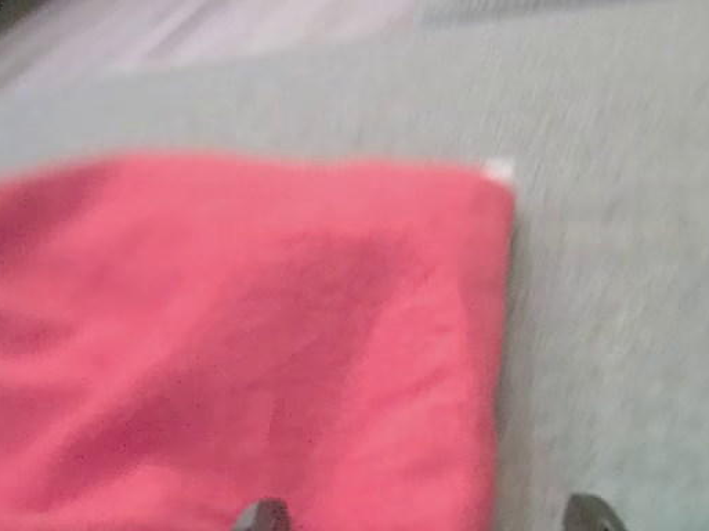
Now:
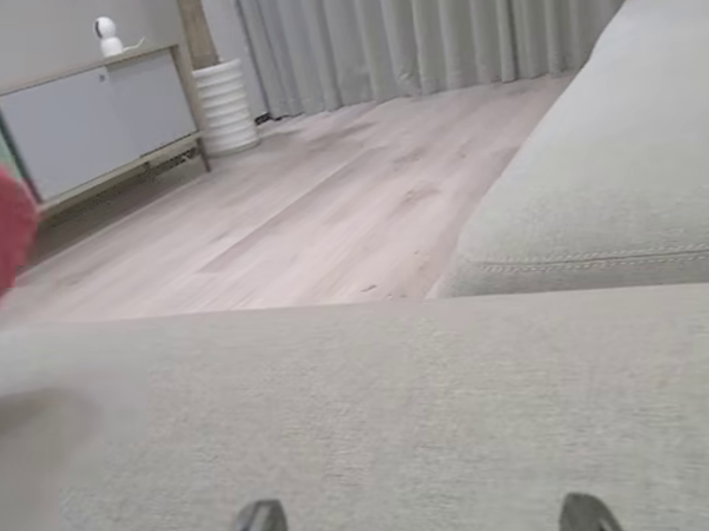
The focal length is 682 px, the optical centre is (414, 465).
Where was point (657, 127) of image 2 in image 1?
out of view
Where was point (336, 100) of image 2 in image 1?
out of view
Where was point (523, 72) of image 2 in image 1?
out of view
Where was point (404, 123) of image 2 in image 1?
out of view
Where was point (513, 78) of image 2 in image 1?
out of view
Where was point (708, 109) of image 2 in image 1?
out of view
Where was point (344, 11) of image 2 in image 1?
out of view
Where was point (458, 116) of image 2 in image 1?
out of view
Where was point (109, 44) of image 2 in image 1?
out of view
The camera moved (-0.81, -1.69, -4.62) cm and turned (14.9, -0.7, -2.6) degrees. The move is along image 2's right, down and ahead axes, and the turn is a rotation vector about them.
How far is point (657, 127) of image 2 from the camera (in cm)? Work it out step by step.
Match in image 1: out of view, so can't triangulate
Depth ≈ 60.8 cm
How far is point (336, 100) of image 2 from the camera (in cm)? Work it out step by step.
Match in image 1: out of view, so can't triangulate
Depth ≈ 365.7 cm
